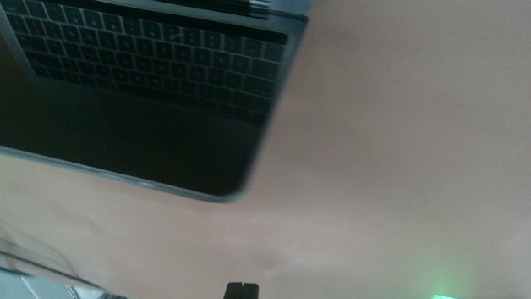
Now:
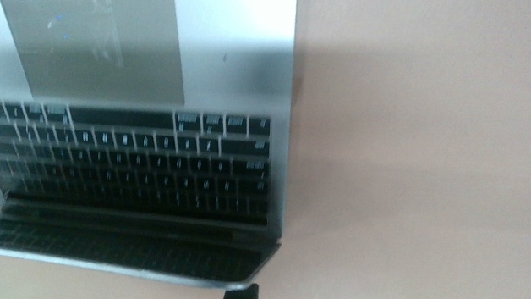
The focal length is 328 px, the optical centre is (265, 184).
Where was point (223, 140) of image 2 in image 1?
out of view
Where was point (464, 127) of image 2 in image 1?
out of view
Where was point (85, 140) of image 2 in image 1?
out of view
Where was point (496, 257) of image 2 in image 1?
out of view
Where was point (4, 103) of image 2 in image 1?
out of view
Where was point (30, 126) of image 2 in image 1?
out of view
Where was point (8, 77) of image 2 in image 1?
out of view
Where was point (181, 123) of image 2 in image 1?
out of view
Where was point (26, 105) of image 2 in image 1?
out of view
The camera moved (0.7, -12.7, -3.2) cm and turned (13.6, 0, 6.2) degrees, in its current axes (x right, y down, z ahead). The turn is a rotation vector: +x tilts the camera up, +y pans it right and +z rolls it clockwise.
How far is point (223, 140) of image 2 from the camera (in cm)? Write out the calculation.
Same point in image 1: out of view, so can't triangulate
Depth ≈ 26.5 cm
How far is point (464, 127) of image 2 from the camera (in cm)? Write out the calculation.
Same point in image 1: out of view, so can't triangulate
Depth ≈ 24.3 cm
